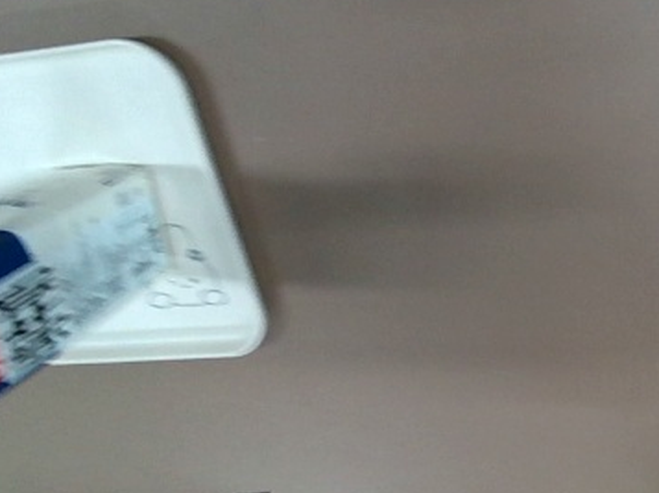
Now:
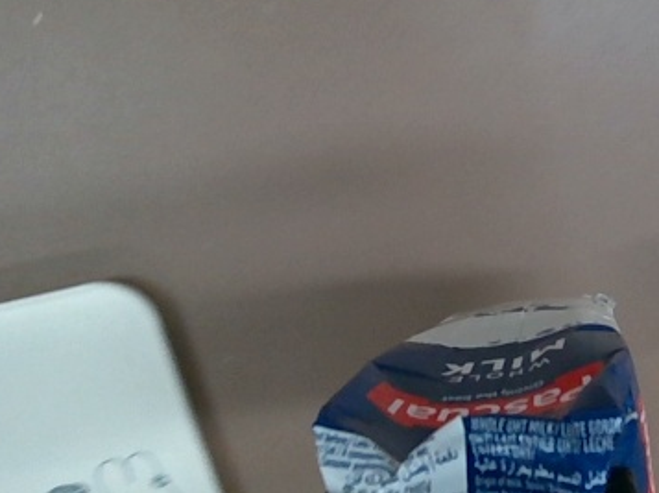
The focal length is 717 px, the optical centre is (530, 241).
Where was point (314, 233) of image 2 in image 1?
[349, 5]
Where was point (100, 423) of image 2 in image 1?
[134, 190]
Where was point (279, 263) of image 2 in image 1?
[311, 37]
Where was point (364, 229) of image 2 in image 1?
[405, 6]
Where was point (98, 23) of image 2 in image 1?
out of view
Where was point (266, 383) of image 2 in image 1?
[297, 169]
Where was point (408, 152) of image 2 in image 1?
out of view
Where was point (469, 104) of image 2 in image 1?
out of view
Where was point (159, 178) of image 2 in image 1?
out of view
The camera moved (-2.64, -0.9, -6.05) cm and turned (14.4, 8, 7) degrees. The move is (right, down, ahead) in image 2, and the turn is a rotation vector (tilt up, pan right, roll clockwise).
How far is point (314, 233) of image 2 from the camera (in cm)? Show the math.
Match in image 1: (349, 5)
Lens distortion: small
Without the rotation = (349, 5) rotated by (-14.4, -8, -7) degrees = (232, 216)
Parallax in x = 232 − 314 = -82 px
Pixels from centre = 232 − 530 = -298 px
Depth = (focal length × move right − pixels from centre × move ahead) ÷ parallax = (717 × (-2.64) − (-298) × (-6.05)) ÷ (-82) = (-1892.88 − 1802.9) ÷ (-82) = -3695.78 ÷ (-82) = 45.1 cm
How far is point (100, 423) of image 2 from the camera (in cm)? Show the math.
Match in image 1: (134, 190)
Lens distortion: small
Without the rotation = (134, 190) rotated by (-14.4, -8, -7) degrees = (-13, 437)
Parallax in x = -13 − 100 = -113 px
Pixels from centre = -13 − 530 = -543 px
Depth = (focal length × move right − pixels from centre × move ahead) ÷ parallax = (717 × (-2.64) − (-543) × (-6.05)) ÷ (-113) = (-1892.88 − 3285.15) ÷ (-113) = -5178.03 ÷ (-113) = 45.8 cm
